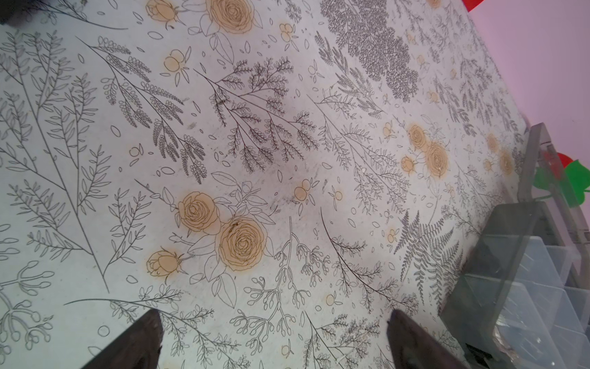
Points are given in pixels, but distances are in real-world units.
* **measured distance the spot at pixel [411, 126] to the spot at pixel [418, 330]:** 25.9 centimeters.
* **the spot at pixel [146, 344] range from camera:** 7.6 centimeters.
* **distance between the spot at pixel [146, 344] and the spot at pixel [23, 348]:** 11.1 centimeters.
* **range to the spot at pixel [418, 330]:** 8.1 centimeters.
* **the spot at pixel [60, 4] depth (from camera):** 14.0 centimeters.
* **the spot at pixel [264, 171] observed depth:** 19.5 centimeters.
* **the spot at pixel [411, 126] depth from viewpoint:** 29.4 centimeters.
* **viewer distance to the spot at pixel [407, 118]:** 29.2 centimeters.
